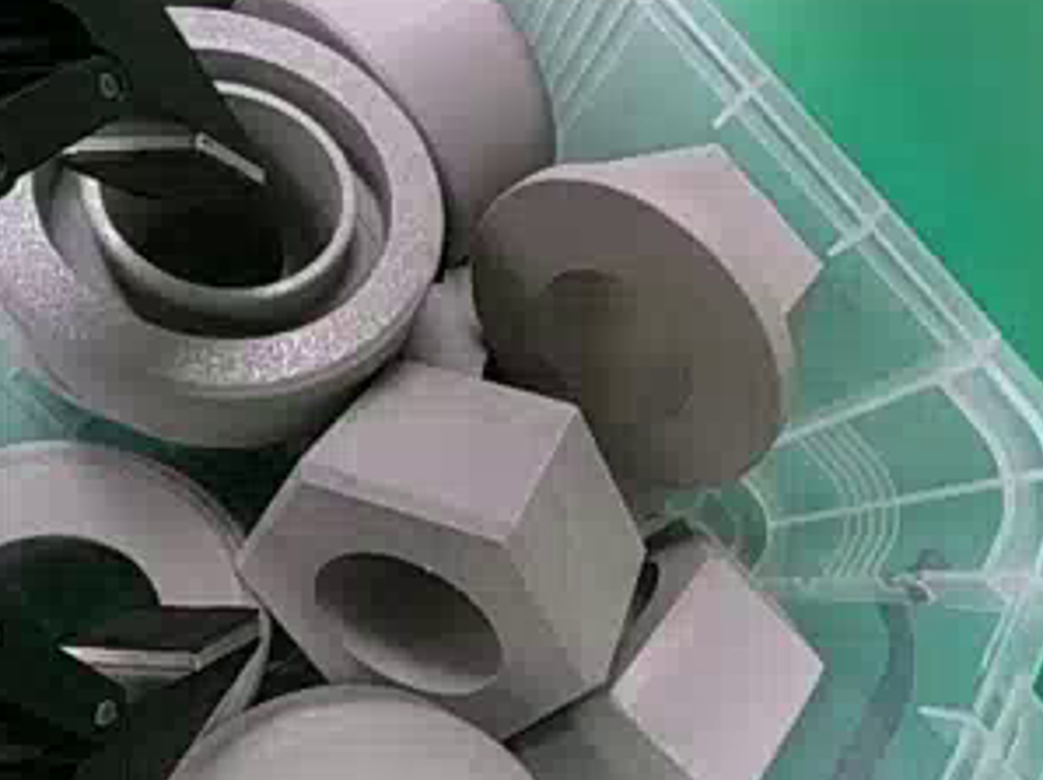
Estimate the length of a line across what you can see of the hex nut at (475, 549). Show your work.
True size ≈ 8.7 cm
Endpoints: (283, 483), (627, 602)
Size in pixels = √((627 - 283)² + (602 - 483)²) = 364 px
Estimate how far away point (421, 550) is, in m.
0.166
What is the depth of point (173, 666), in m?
0.135
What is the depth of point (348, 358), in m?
0.170
